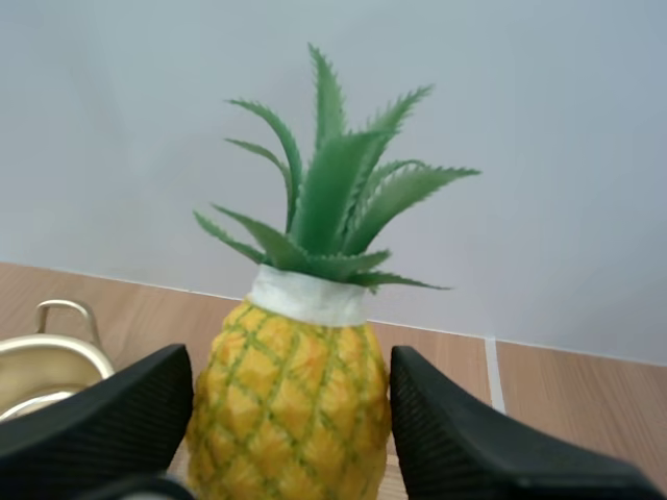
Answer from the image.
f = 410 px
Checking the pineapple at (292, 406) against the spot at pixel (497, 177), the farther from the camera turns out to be the spot at pixel (497, 177).
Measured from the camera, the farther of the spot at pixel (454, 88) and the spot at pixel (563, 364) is the spot at pixel (563, 364).
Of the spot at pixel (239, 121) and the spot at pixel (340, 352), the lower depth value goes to the spot at pixel (340, 352).
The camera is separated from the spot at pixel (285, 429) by four inches.
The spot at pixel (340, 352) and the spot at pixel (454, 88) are nine inches apart.
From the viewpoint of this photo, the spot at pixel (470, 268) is fifteen inches away.
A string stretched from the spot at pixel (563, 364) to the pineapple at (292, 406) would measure seventeen inches.
